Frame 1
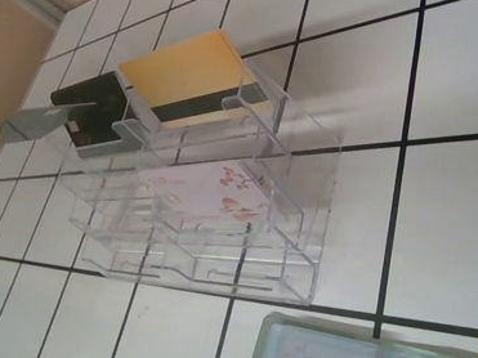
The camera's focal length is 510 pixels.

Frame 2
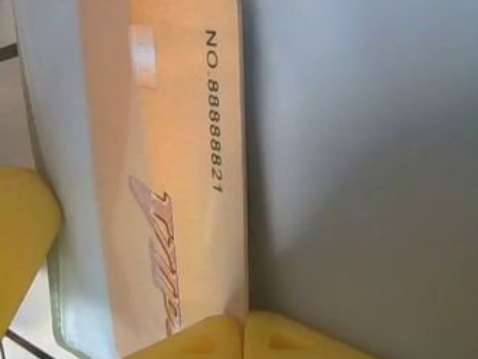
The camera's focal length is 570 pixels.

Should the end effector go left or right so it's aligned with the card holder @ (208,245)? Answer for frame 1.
left
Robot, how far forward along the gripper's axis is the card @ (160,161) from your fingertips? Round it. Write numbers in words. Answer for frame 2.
two centimetres
